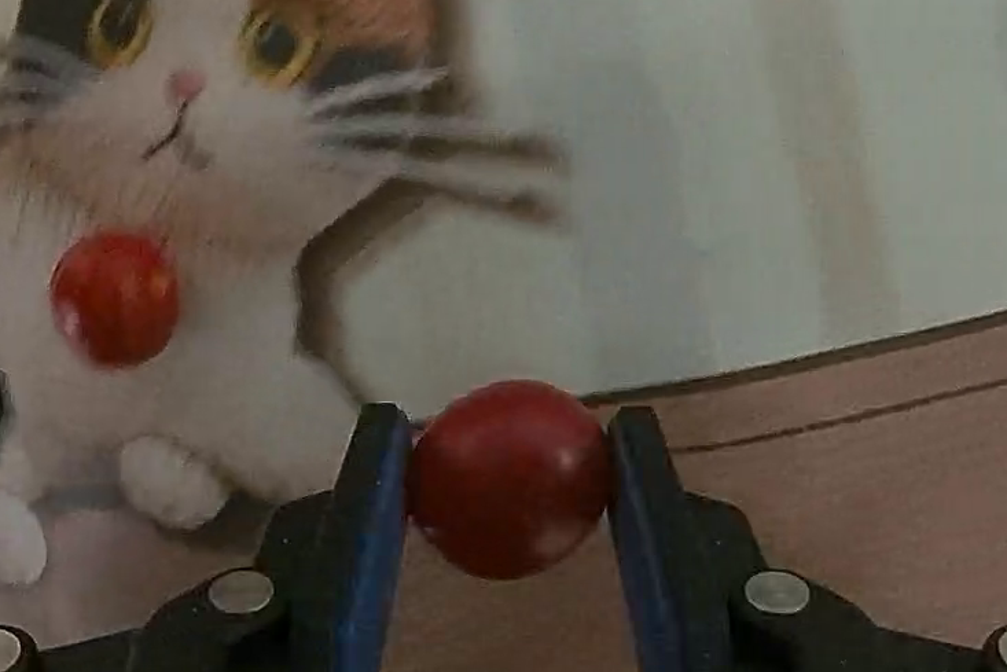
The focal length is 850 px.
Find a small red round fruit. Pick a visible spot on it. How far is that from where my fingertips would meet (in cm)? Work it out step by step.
Where the fingertips would meet: at (509, 447), depth ≈ 12.9 cm
Small red round fruit: at (508, 477), depth ≈ 10.9 cm
Forward = object depth − fingertip depth = 10.9 − 12.9 = -2.0 cm
Right of the fingertips ≈ 0.0 cm
Down from the fingertips ≈ -0.2 cm
Total distance = √(forward² + right² + down²) = √((-2.0)² + 0.0² + (-0.2)²) = 2.0 cm
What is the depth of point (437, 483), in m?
0.11
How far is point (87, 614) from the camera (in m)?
0.19
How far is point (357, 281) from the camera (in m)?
0.17
